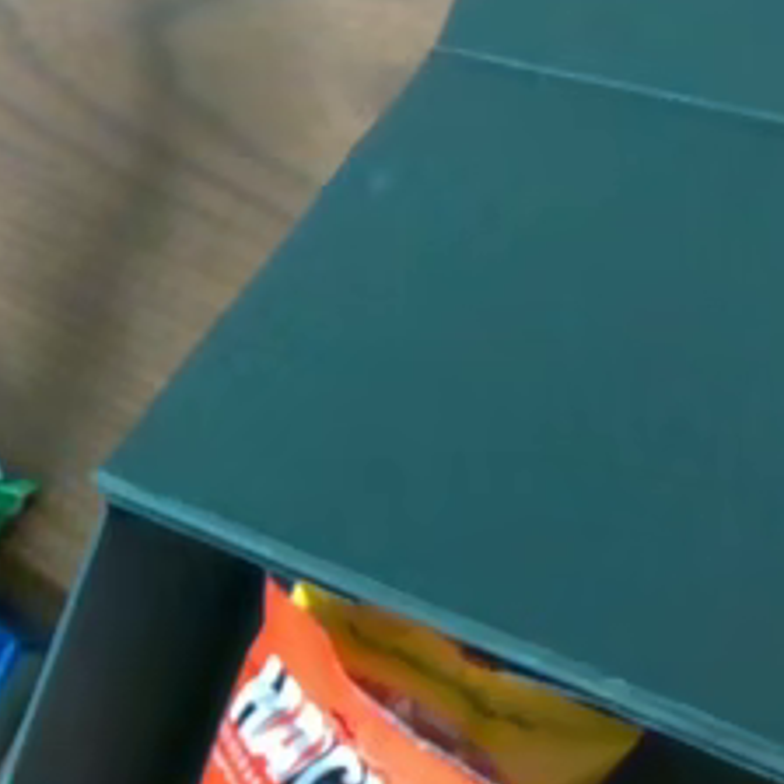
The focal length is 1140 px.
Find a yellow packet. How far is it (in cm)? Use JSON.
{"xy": [533, 740], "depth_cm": 30.0}
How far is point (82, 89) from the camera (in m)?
0.411
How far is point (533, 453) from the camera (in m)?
0.275
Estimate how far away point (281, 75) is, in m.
0.384
